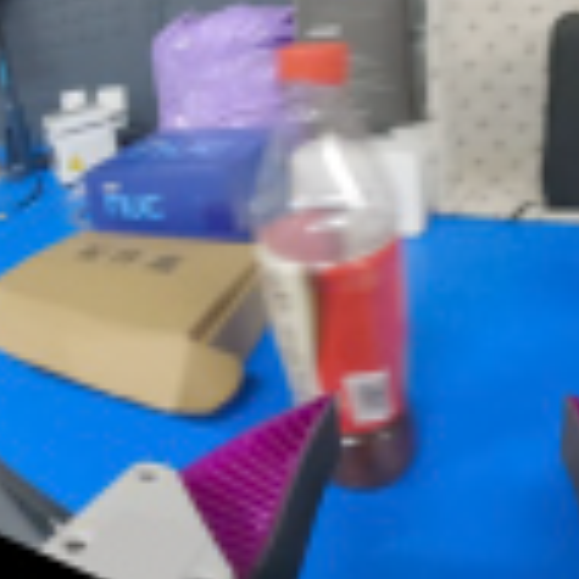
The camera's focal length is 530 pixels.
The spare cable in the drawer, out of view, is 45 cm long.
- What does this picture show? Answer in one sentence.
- It shows a slightly blurry view of a bottle and several boxes on a blue surface, with part of a gripper in the foreground.
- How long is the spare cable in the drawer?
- The spare cable is 45 cm long.
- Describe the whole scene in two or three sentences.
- A plastic bottle with a red cap and a red label stands on a bright blue surface, next to a brown cardboard box. Behind them are a blue box, a purple plastic bag and some white objects. Parts of a gripper with a ridged magenta pad show at the bottom of the picture.
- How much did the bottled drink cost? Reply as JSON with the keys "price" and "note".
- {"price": null, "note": "The price can't be told from the photo."}
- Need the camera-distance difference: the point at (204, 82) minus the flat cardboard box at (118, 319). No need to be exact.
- 30 cm
